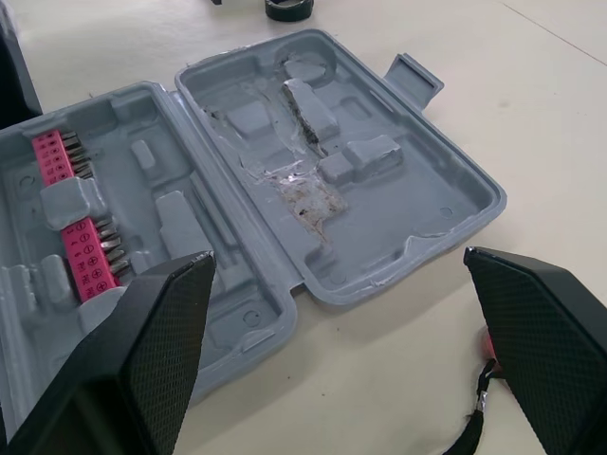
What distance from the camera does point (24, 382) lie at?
5.97 inches

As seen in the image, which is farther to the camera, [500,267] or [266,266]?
[266,266]

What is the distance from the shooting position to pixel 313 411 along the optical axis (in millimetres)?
158

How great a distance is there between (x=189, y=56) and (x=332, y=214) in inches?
7.63

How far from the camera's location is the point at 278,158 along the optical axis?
0.759 ft

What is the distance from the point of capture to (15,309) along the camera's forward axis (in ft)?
0.550

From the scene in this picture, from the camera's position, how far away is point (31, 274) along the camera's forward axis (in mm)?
180

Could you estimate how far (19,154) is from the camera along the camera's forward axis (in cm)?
22.8

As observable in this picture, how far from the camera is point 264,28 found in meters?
0.322

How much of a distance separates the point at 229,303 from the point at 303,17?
0.887 ft

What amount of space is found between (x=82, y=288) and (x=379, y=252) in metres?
0.145

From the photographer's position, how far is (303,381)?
0.541 feet

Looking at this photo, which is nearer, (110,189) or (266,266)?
(266,266)

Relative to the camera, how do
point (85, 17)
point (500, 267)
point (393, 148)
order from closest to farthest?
1. point (500, 267)
2. point (393, 148)
3. point (85, 17)

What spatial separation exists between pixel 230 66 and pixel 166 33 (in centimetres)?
9.7

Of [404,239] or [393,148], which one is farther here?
[393,148]

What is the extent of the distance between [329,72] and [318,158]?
81mm

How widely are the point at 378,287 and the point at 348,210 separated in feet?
0.188

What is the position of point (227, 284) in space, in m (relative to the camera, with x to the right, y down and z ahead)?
(-0.037, 0.027, 0.179)

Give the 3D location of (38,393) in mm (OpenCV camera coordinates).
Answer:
(-110, 68, 153)

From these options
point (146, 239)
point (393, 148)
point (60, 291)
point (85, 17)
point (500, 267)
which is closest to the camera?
point (500, 267)

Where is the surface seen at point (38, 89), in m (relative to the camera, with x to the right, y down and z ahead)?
(-0.199, -0.104, 0.277)

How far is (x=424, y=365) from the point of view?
0.169 m
